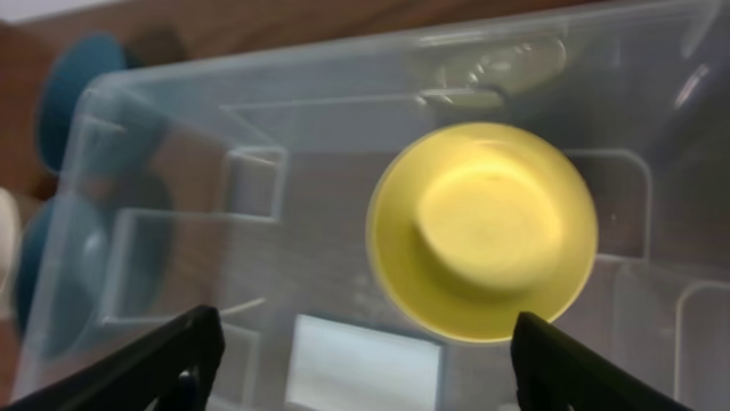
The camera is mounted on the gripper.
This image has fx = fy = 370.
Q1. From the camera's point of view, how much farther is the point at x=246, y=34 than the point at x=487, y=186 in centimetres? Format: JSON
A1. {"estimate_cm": 19.9}

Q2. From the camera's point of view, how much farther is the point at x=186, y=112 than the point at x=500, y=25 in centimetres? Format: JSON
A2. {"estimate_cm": 15.7}

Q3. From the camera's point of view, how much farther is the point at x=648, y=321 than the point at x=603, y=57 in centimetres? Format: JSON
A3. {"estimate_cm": 7.2}

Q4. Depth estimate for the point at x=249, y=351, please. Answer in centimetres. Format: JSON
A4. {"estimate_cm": 33.5}

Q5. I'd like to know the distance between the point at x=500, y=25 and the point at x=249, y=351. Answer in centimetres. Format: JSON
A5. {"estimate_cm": 32.0}

